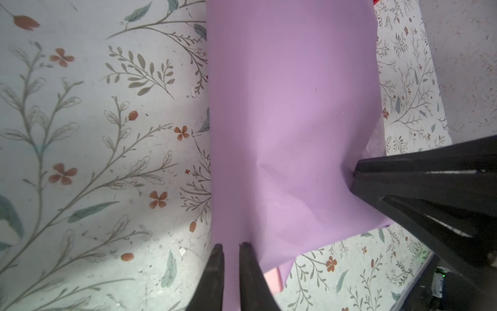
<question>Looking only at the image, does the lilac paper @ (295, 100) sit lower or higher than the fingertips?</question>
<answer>Higher</answer>
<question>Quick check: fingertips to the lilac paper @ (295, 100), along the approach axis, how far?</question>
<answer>Roughly 4.3 cm</answer>
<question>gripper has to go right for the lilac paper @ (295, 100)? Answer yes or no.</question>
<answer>Yes</answer>
